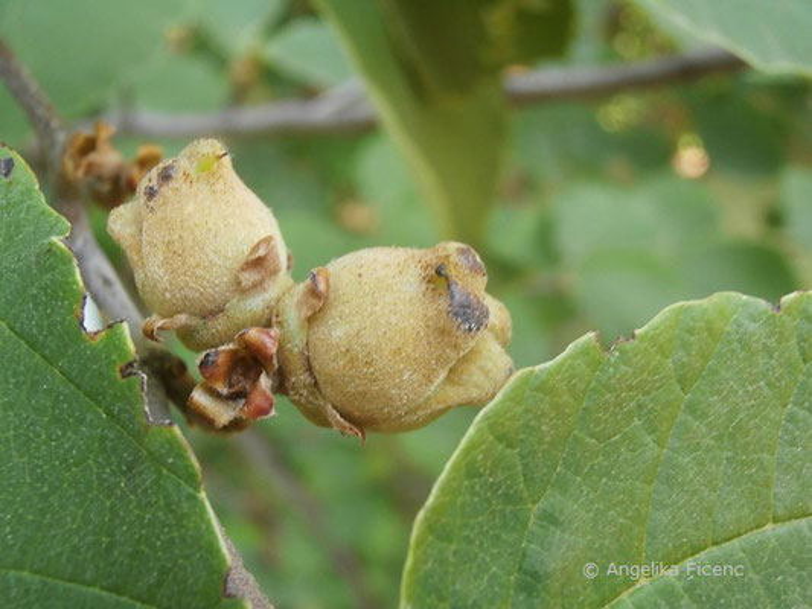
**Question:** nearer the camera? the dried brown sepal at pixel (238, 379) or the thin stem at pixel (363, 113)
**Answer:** dried brown sepal

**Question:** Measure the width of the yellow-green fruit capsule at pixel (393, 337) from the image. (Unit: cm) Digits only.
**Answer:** 1.0

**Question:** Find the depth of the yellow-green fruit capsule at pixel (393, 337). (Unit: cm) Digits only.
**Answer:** 8.4

